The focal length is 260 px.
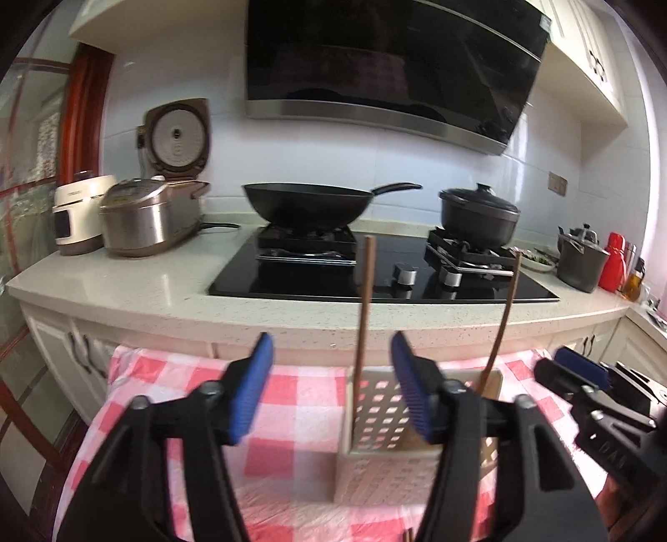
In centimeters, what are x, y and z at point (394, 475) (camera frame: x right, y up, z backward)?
(4.5, -14.7, -14.1)

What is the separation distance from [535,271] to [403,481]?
0.83 metres

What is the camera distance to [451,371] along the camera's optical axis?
7.83 inches

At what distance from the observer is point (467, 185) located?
0.86m

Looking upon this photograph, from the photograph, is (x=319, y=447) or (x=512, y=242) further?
(x=512, y=242)

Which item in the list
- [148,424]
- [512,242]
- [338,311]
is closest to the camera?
[148,424]

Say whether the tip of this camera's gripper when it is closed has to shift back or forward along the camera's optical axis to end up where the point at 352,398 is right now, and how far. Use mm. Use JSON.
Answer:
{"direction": "forward", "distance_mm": 44}

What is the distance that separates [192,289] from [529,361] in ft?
2.21

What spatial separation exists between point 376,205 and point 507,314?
2.460 ft

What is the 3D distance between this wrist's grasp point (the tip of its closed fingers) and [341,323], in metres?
0.22

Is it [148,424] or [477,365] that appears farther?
[477,365]

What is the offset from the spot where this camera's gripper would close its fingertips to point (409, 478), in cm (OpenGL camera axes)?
(5.9, -12.1, -1.3)

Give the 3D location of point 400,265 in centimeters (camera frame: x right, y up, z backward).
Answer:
(12.7, 1.7, -47.0)

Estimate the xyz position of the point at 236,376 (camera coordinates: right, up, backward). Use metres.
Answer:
(-0.035, -0.037, -0.084)

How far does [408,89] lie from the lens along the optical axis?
23.07 inches

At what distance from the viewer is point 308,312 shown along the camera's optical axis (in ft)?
1.21

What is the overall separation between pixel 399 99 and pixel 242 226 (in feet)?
2.10

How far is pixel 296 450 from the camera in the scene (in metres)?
0.25

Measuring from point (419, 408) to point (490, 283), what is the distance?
0.57m

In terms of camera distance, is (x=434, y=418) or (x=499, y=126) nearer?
(x=434, y=418)

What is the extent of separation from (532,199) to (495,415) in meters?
1.27

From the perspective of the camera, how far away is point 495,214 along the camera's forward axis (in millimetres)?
514

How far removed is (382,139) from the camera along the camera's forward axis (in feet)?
2.57

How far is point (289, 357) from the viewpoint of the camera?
0.37 metres

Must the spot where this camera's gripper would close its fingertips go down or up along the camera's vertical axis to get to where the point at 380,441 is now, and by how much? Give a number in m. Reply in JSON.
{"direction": "down", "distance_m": 0.148}

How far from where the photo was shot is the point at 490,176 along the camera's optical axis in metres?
0.85

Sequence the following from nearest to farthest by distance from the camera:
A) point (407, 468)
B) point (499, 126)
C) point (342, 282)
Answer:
point (407, 468) → point (342, 282) → point (499, 126)
